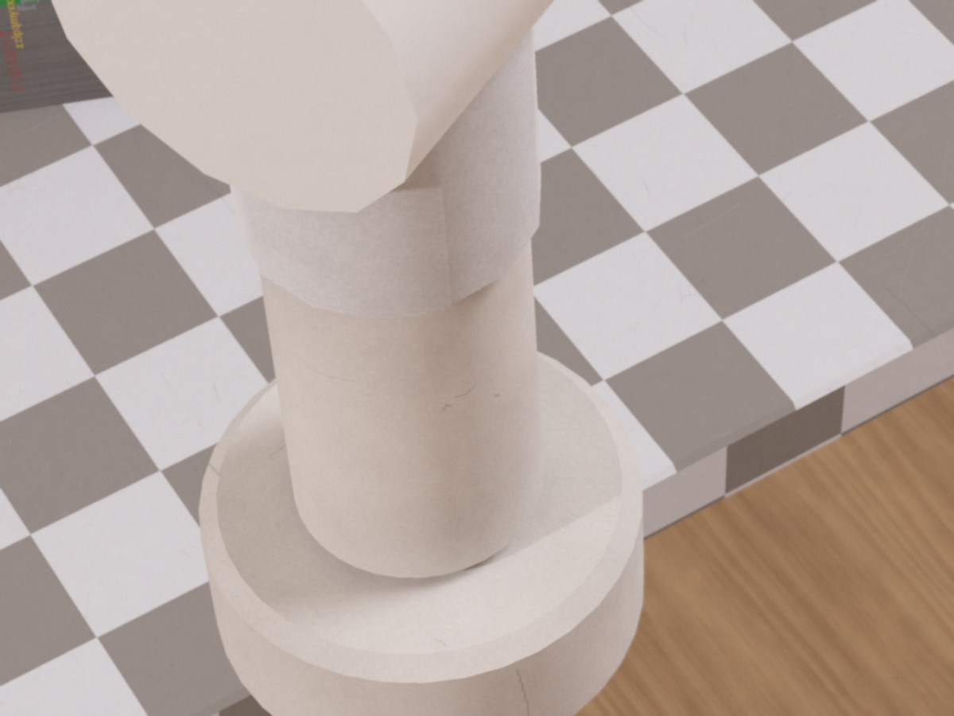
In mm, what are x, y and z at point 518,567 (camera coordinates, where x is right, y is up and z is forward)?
(8, -39, 580)

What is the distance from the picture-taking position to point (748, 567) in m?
2.015

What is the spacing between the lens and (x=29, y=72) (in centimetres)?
99.6

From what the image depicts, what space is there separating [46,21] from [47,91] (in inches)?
1.21

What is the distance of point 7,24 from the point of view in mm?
978

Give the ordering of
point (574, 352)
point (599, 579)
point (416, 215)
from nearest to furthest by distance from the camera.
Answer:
1. point (416, 215)
2. point (599, 579)
3. point (574, 352)

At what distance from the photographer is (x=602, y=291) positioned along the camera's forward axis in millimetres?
951

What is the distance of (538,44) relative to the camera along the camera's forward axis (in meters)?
1.018

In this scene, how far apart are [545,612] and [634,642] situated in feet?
4.652

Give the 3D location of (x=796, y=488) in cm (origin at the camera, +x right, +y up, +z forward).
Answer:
(20.8, -8.5, 205.4)

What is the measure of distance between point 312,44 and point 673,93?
561 mm

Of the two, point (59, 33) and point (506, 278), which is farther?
point (59, 33)

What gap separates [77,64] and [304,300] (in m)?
0.494

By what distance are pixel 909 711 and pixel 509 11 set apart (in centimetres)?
152.7

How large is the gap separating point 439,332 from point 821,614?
4.892 feet

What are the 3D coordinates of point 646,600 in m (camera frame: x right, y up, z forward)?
(0.108, -0.154, 2.003)

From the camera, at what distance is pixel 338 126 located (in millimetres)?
460

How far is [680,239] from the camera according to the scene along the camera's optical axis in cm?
96.3

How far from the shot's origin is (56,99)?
100.7 cm

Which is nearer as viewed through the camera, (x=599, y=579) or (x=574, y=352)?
(x=599, y=579)

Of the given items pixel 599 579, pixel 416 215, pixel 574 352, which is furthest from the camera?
pixel 574 352

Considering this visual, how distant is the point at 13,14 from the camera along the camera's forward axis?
97.6 centimetres
